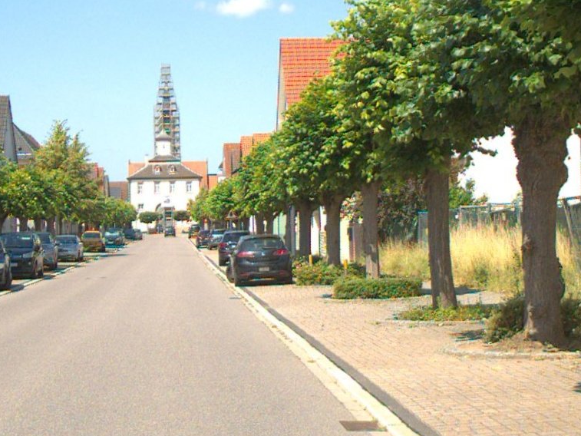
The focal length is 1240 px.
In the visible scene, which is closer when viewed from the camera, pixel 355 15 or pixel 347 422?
pixel 347 422

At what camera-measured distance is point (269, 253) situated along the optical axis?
36388mm

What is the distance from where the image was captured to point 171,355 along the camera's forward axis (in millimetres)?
15588

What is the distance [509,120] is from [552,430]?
6.38m

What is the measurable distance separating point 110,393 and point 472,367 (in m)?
3.97

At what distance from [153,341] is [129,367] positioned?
3.26 m

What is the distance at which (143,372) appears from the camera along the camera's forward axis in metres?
13.7

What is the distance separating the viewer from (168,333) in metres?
19.0

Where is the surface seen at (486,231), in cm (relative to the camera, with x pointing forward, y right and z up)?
(3162, 491, -33)

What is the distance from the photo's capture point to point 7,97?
76.2 meters

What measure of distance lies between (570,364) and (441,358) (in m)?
1.58

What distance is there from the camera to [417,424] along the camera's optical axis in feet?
33.3

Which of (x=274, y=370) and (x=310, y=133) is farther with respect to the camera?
(x=310, y=133)

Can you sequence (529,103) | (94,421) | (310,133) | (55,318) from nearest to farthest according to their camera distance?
1. (94,421)
2. (529,103)
3. (55,318)
4. (310,133)

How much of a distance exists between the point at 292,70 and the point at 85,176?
14.9 meters

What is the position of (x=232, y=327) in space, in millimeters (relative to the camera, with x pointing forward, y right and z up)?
(20366, -958, -1720)

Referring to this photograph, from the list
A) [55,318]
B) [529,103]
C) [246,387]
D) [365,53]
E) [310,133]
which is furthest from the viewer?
[310,133]

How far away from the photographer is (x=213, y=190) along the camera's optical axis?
7541 centimetres

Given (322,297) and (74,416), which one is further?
(322,297)

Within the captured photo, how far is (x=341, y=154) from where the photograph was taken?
2707 cm

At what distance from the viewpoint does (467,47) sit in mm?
14234

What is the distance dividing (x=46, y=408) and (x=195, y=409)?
52.2 inches

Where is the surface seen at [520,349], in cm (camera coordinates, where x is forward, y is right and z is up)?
(1408, 257, -141)
